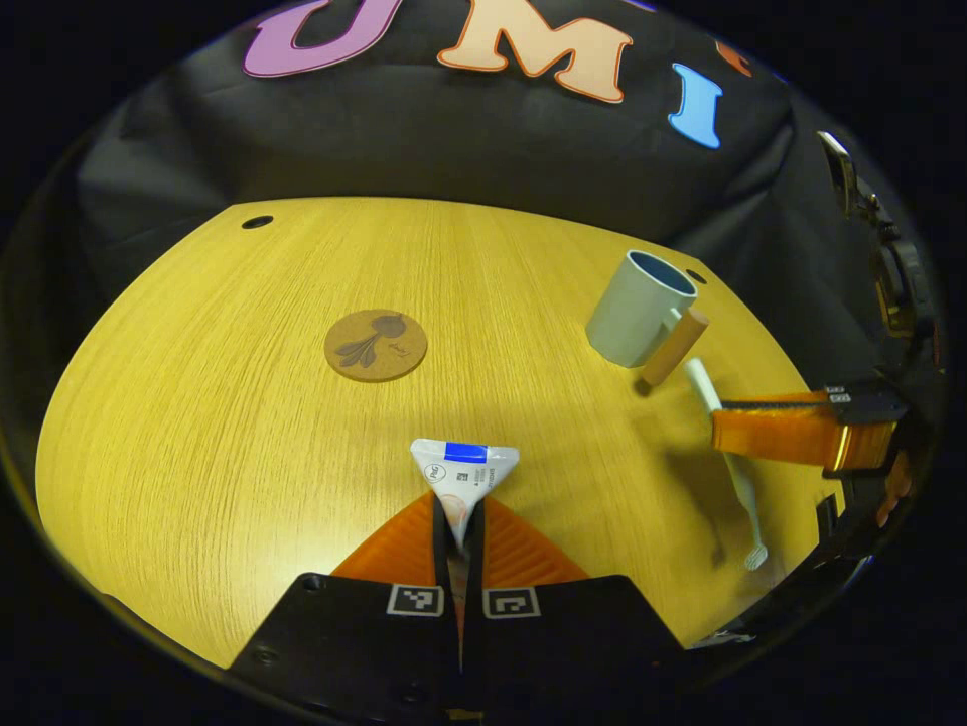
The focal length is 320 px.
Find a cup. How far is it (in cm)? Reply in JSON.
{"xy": [651, 293], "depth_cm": 20.0}
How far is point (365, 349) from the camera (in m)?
0.217
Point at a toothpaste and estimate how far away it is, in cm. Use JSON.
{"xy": [462, 467], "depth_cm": 13.6}
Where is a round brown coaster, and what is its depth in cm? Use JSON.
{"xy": [378, 344], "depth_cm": 22.3}
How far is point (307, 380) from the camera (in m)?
0.195
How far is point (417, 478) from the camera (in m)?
0.165
